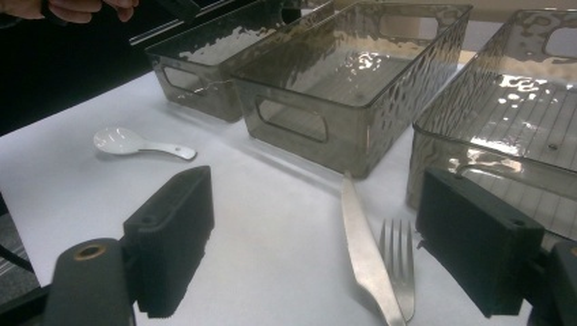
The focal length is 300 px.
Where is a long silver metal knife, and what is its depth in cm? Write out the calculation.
Location: (369, 269)
Edges: (349, 258), (377, 247)
Size in pixels = sqrt((377 - 349)**2 + (258 - 247)**2) = 30 px
True size ~ 2.0 cm
Depth = focal length * true size / size in pixels = 300 * 2.0 / 30 = 20.0 cm
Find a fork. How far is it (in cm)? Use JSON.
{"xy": [395, 250], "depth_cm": 21.1}
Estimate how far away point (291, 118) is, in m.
0.337
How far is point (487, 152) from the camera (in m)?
0.164
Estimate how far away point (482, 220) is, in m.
0.070
